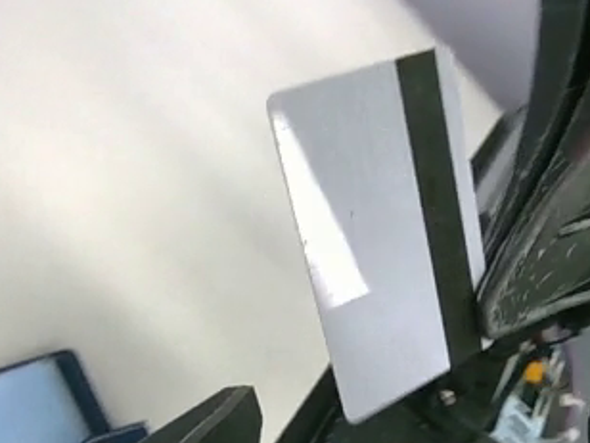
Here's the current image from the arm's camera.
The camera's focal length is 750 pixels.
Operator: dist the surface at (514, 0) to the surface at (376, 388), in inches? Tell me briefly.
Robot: Measured in 3D, the distance from the surface at (514, 0) to the surface at (376, 388) is 23.0 in.
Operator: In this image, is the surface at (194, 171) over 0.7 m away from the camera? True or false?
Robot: false
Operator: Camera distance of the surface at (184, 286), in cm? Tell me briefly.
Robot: Along the camera's viewing axis, the surface at (184, 286) is 39.1 cm out.
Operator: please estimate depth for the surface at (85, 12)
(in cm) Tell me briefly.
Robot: The surface at (85, 12) appears at a camera distance of 45.6 cm.
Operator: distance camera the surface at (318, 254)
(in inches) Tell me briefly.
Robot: From the lens, the surface at (318, 254) is about 7.0 in away.
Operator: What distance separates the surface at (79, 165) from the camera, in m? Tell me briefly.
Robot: The z-distance from the camera to the surface at (79, 165) is 0.397 m.
